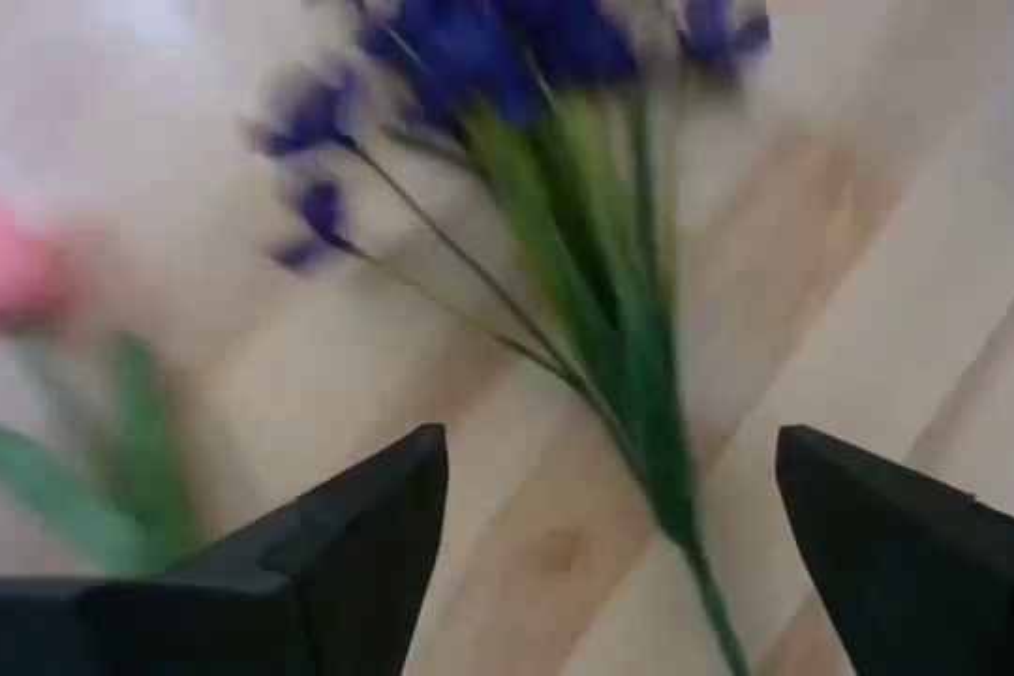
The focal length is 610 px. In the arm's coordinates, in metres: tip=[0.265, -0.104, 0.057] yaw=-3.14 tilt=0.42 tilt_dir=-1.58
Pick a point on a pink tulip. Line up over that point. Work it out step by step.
Pink tulip: pixel (12, 280)
Where the gripper would land: (596, 427)
Gap right in the image ≈ -0.170 m
Gap up in the image ≈ 0.042 m
Image right, in the arm's axes = (cos(yaw), sin(yaw)) = (cos(-3.14), sin(-3.14)) = (-1.000, -0.002)
Image up, in the arm's axes = (-sin(yaw), cos(yaw)) = (0.002, -1.000)
Move = gap right × image right + gap up × image up = -0.170 × (-1.000, -0.002) + 0.042 × (0.002, -1.000) = (0.170, -0.042) m
New position = tip + move = (0.265, -0.104) + (0.170, -0.042) = (0.435, -0.146) m
Length of the move = √(0.170² + (-0.042)²) = 0.175 m
Lined up already (within 0.02 m)? 0.175 ≥ 0.02, so no
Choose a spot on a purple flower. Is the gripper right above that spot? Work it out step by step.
Purple flower: pixel (716, 40)
Where the gripper would land: (596, 427)
Gap right in the image ≈ 0.036 m
Gap up in the image ≈ 0.113 m
Image right, in the arm's axes = (cos(yaw), sin(yaw)) = (cos(-3.14), sin(-3.14)) = (-1.000, -0.002)
Image up, in the arm's axes = (-sin(yaw), cos(yaw)) = (0.002, -1.000)
Move = gap right × image right + gap up × image up = 0.036 × (-1.000, -0.002) + 0.113 × (0.002, -1.000) = (-0.036, -0.113) m
New position = tip + move = (0.265, -0.104) + (-0.036, -0.113) = (0.229, -0.217) m
Length of the move = √((-0.036)² + (-0.113)²) = 0.119 m
Lined up (within 0.02 m)? 0.119 ≥ 0.02, so no
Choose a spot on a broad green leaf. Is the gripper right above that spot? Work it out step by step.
Broad green leaf: pixel (19, 462)
Where the gripper would land: (596, 427)
Gap right in the image ≈ -0.170 m
Gap up in the image ≈ -0.011 m
Image right, in the arm's axes = (cos(yaw), sin(yaw)) = (cos(-3.14), sin(-3.14)) = (-1.000, -0.002)
Image up, in the arm's axes = (-sin(yaw), cos(yaw)) = (0.002, -1.000)
Move = gap right × image right + gap up × image up = -0.170 × (-1.000, -0.002) + (-0.011) × (0.002, -1.000) = (0.170, 0.011) m
New position = tip + move = (0.265, -0.104) + (0.170, 0.011) = (0.435, -0.093) m
Length of the move = √(0.170² + 0.011²) = 0.170 m
Lined up (within 0.02 m)? 0.170 ≥ 0.02, so no
